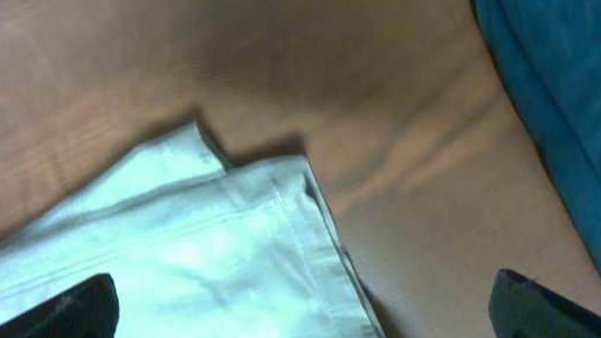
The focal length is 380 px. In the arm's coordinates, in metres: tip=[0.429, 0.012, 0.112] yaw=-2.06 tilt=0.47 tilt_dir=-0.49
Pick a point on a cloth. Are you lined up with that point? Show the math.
Cloth: pixel (578, 13)
Where the gripper would land: (301, 235)
Offset right in the picture ≈ 0.149 m
Offset up in the picture ≈ 0.121 m
Picture right, in the arm's axes = (cos(yaw), sin(yaw)) = (cos(-2.06), sin(-2.06)) = (-0.470, -0.883)
Picture up, in the arm's axes = (-sin(yaw), cos(yaw)) = (0.883, -0.470)
Move = offset right · picture right + offset up · picture up = 0.149 · (-0.470, -0.883) + 0.121 · (0.883, -0.470) = (0.037, -0.188) m
Target = tip + move = (0.429, 0.012) + (0.037, -0.188) = (0.466, -0.176) m
Distance to move = √(0.037² + (-0.188)²) = 0.192 m
Lined up (within 0.02 m)? 0.192 ≥ 0.02, so no
